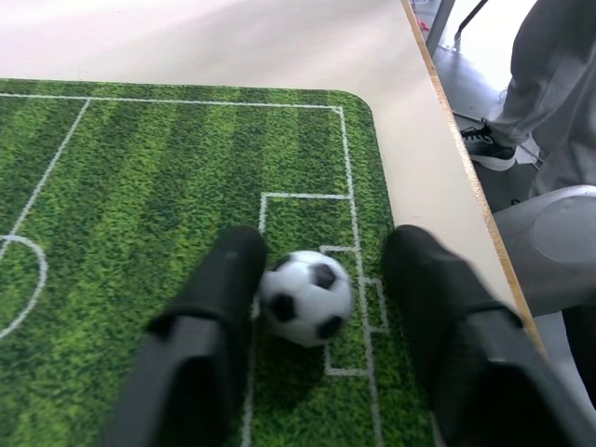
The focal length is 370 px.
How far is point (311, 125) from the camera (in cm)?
14.9
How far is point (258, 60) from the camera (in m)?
0.18
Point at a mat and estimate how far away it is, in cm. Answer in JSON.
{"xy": [141, 186], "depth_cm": 12.9}
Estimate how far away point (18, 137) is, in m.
0.15
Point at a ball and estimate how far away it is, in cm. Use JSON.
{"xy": [306, 296], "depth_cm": 8.7}
